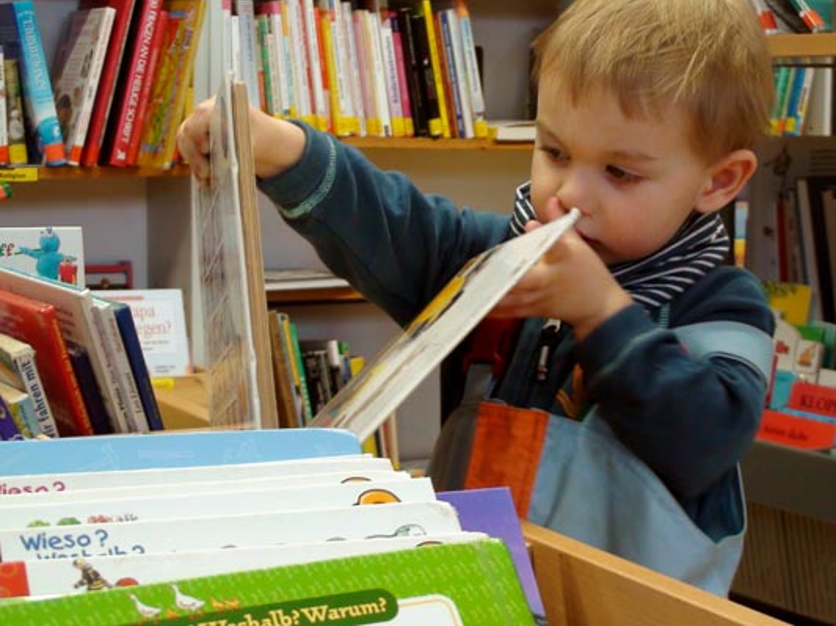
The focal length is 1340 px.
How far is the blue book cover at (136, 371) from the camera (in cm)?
99.7
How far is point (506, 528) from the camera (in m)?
0.757
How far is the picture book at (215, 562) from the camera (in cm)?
52.1
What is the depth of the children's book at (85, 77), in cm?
270.5
